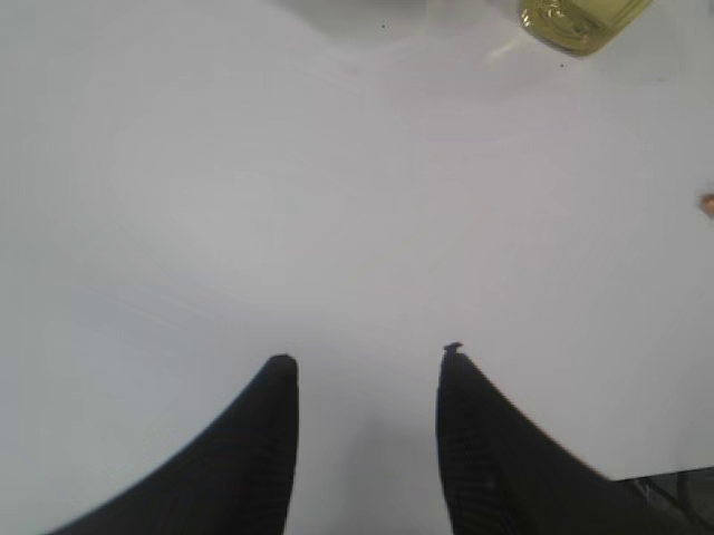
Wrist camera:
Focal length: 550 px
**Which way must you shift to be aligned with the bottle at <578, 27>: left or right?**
right

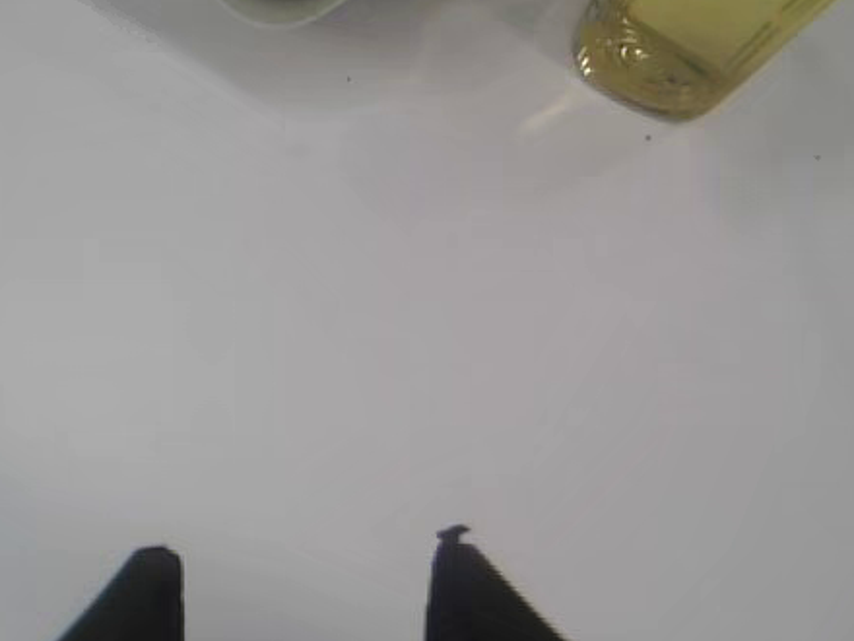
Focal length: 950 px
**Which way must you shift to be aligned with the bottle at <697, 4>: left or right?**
right

